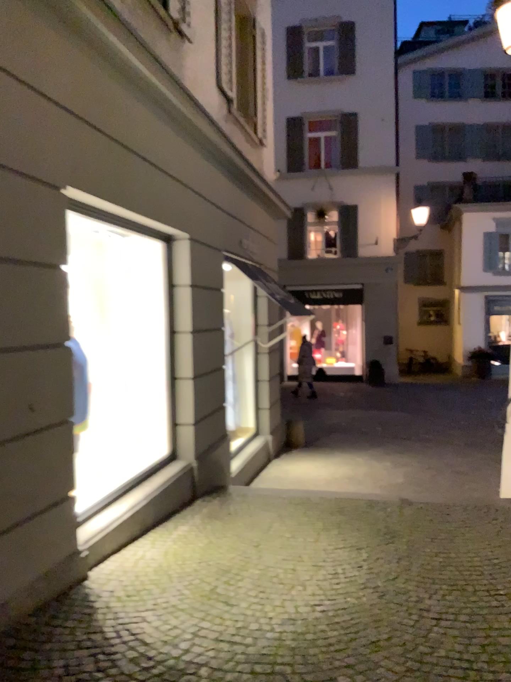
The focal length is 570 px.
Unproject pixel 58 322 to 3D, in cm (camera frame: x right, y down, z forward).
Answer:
(-100, -6, 293)

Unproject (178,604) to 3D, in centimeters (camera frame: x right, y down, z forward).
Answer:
(-37, 131, 276)

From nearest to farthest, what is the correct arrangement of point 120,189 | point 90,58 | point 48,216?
point 48,216 → point 90,58 → point 120,189

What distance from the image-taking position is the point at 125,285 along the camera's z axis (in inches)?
196

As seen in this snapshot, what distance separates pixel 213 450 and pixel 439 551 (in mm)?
2123

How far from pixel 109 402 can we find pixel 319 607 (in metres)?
2.74

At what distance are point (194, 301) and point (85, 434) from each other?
144cm

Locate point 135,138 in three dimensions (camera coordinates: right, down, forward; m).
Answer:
(-0.79, -1.29, 3.79)

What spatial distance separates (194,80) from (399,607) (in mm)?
4132

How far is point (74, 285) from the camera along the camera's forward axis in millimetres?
4797

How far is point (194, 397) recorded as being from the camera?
4934 millimetres

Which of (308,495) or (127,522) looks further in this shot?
(308,495)

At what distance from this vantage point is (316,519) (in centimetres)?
419

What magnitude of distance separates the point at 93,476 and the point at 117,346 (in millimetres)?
1105

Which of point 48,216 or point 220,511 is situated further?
point 220,511

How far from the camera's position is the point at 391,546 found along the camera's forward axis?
363cm

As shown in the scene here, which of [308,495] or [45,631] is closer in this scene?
[45,631]

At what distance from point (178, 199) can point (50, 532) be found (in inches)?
107

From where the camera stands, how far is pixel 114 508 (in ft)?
11.6

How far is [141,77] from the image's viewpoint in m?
3.70

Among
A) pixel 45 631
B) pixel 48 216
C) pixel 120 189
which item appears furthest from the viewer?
pixel 120 189

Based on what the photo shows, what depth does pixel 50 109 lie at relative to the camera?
283 centimetres

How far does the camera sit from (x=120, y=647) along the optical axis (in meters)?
2.36
